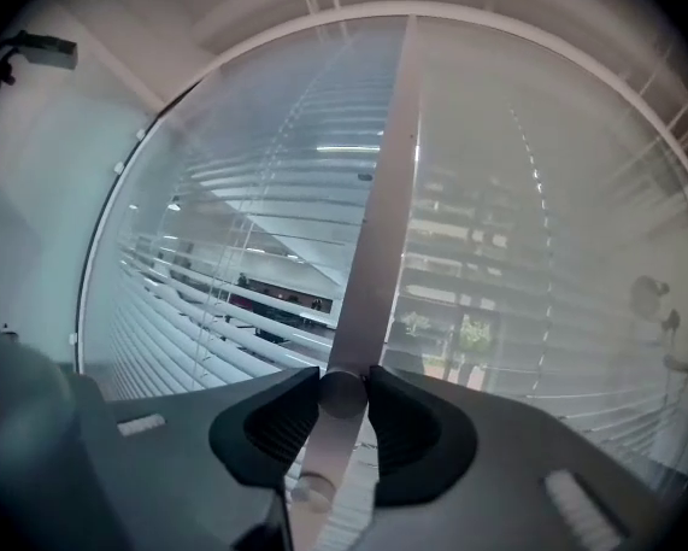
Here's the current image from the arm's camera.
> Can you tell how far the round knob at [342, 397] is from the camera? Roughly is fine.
The round knob at [342, 397] sits about 0.10 metres away.
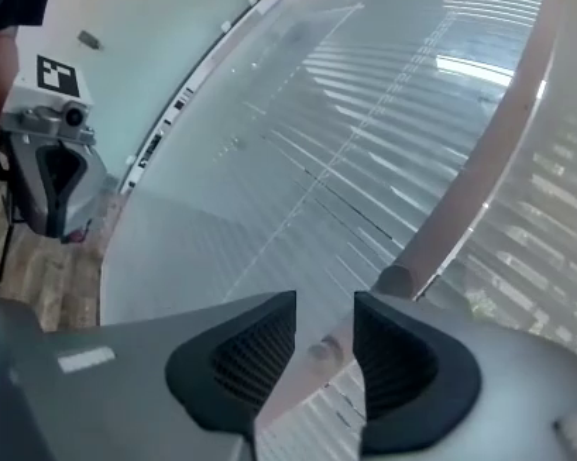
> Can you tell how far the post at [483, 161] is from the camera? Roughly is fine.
The post at [483, 161] sits about 0.15 metres away.
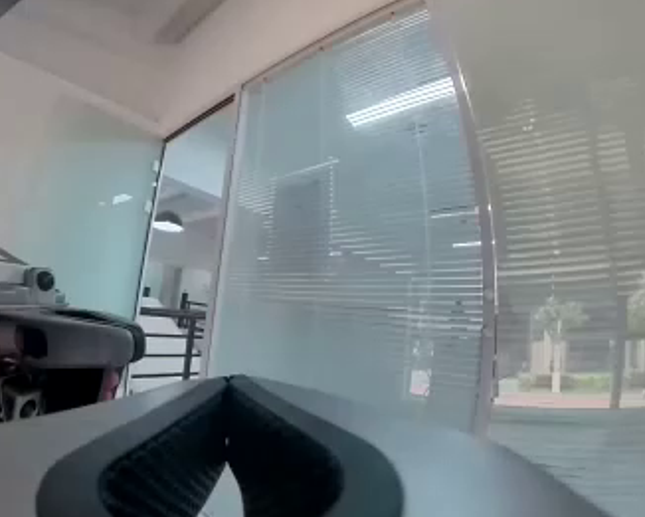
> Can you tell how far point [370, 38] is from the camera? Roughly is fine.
Point [370, 38] sits about 1.12 metres away.
